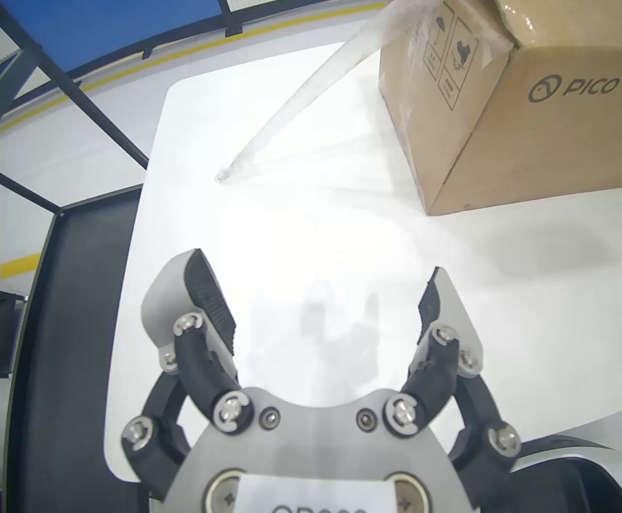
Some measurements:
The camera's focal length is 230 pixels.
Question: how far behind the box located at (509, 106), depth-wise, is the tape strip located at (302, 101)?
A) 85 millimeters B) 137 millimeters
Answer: A

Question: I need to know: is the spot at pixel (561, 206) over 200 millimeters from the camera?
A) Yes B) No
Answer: A

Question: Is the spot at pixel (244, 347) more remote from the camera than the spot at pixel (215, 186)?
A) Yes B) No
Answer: B

